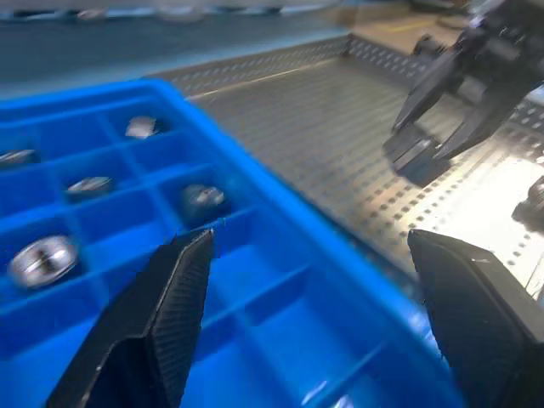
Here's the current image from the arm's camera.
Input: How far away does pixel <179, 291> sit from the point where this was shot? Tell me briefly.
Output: Pixel <179, 291> sits about 3.0in away.
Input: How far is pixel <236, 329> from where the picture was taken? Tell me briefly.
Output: That's 7.0in.
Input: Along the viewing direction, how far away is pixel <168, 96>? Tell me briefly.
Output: The depth is 11.6in.
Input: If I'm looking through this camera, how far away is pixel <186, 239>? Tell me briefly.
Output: Depth: 3.6in.
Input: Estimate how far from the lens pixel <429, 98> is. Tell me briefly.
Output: Roughly 9.4in from the viewpoint.
